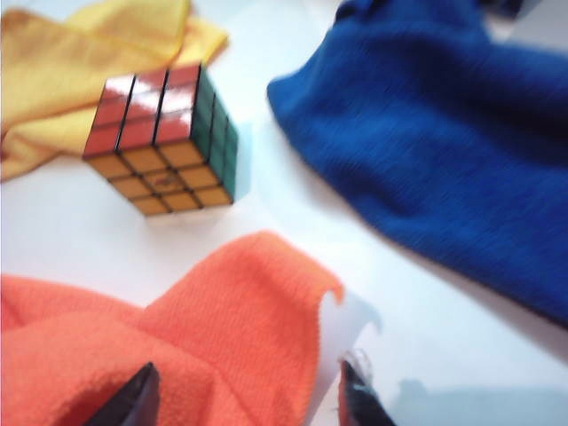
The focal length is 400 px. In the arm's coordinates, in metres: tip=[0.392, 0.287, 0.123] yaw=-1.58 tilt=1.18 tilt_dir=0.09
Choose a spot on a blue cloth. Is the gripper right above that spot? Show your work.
Blue cloth: pixel (435, 124)
Going straight down, the gripper lands at: (307, 418)
Offset right in the picture ≈ 0.068 m
Offset up in the picture ≈ 0.131 m
Picture right, in the arm's axes = (cos(yaw), sin(yaw)) = (cos(-1.58), sin(-1.58)) = (-0.009, -1.000)
Picture up, in the arm's axes = (-sin(yaw), cos(yaw)) = (1.000, -0.009)
Move = offset right × picture right + offset up × picture up = 0.068 × (-0.009, -1.000) + 0.131 × (1.000, -0.009) = (0.130, -0.069) m
New position = tip + move = (0.392, 0.287) + (0.130, -0.069) = (0.522, 0.218) m
Length of the move = √(0.130² + (-0.069)²) = 0.147 m
Lined up (within 0.02 m)? 0.147 ≥ 0.02, so no
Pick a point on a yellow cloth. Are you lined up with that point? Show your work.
Yellow cloth: pixel (58, 66)
Going straight down, the gripper lands at: (307, 418)
Offset right in the picture ≈ -0.181 m
Offset up in the picture ≈ 0.230 m
Picture right, in the arm's axes = (cos(yaw), sin(yaw)) = (cos(-1.58), sin(-1.58)) = (-0.009, -1.000)
Picture up, in the arm's axes = (-sin(yaw), cos(yaw)) = (1.000, -0.009)
Move = offset right × picture right + offset up × picture up = -0.181 × (-0.009, -1.000) + 0.230 × (1.000, -0.009) = (0.232, 0.179) m
New position = tip + move = (0.392, 0.287) + (0.232, 0.179) = (0.624, 0.466) m
Length of the move = √(0.232² + 0.179²) = 0.293 m
Lined up (within 0.02 m)? 0.293 ≥ 0.02, so no
